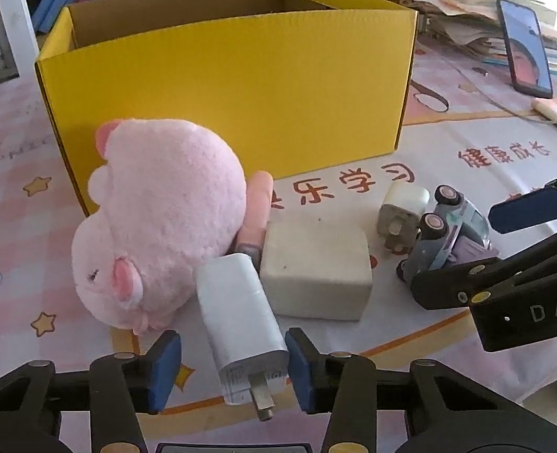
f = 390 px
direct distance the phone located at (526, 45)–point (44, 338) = 0.67 m
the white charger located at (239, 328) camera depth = 0.14 m
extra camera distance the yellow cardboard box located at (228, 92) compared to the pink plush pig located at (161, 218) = 0.05 m
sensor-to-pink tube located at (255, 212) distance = 0.21 m
